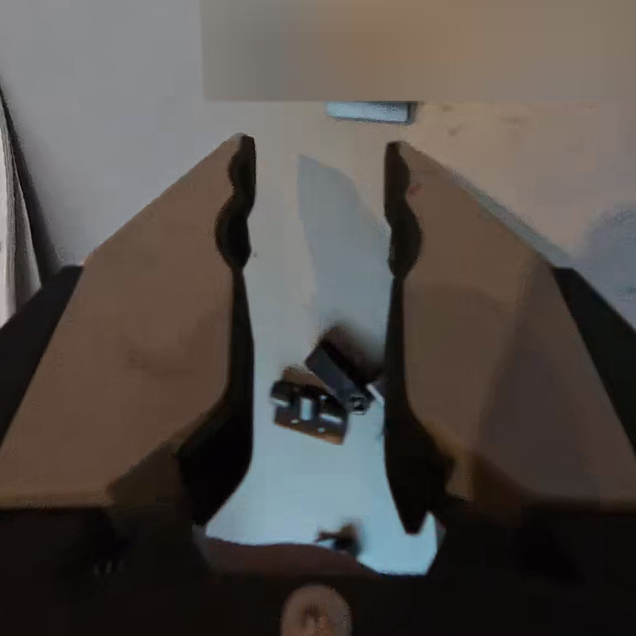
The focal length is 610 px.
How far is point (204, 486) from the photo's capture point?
7.7 centimetres

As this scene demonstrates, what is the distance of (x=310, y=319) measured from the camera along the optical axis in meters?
0.188

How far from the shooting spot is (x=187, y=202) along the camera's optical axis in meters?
0.107

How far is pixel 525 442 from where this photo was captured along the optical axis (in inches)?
2.85

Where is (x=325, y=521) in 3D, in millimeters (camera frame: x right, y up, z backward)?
(3, -61, -209)

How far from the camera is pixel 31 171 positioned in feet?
0.699

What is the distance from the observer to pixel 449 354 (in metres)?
0.082

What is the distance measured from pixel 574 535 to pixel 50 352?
6.5 centimetres

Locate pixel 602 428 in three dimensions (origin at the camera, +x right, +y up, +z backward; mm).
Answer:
(33, -12, -73)

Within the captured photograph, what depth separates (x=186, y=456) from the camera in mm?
72

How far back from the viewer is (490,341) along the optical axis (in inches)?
3.27

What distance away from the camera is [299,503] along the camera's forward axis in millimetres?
210

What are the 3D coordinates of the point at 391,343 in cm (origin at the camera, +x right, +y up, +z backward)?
(1.0, -0.2, -8.3)
